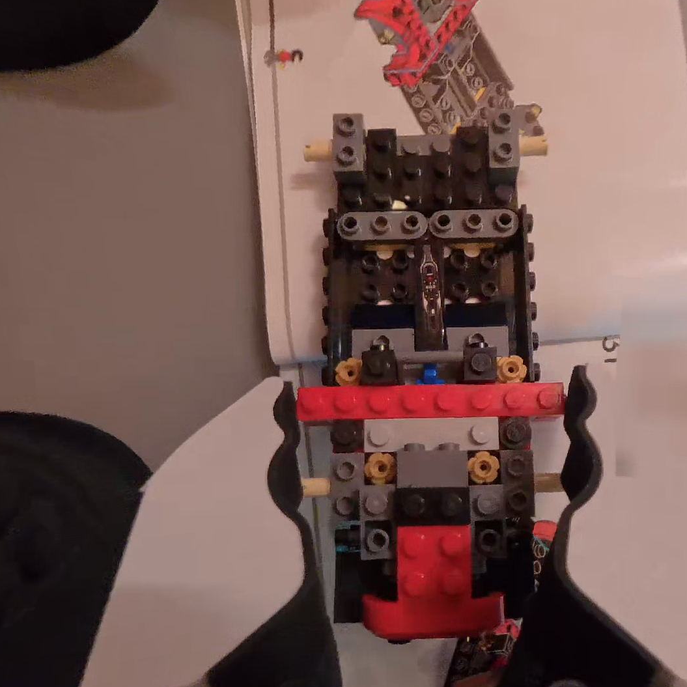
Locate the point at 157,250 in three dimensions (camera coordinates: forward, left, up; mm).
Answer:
(176, 52, 25)

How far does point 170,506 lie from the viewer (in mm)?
89

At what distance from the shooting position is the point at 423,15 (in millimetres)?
169

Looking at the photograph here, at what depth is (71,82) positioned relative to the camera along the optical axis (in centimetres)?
18.8

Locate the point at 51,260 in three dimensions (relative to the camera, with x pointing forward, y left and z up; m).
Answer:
(0.181, 0.083, 0.022)

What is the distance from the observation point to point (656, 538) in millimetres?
68

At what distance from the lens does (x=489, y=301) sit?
0.139 meters

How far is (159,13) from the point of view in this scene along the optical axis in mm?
187

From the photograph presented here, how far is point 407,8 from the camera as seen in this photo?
17.1cm

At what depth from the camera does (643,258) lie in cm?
14.6

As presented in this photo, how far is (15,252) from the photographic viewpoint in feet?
0.603

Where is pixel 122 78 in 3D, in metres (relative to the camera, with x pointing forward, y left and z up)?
(0.186, 0.062, 0.076)
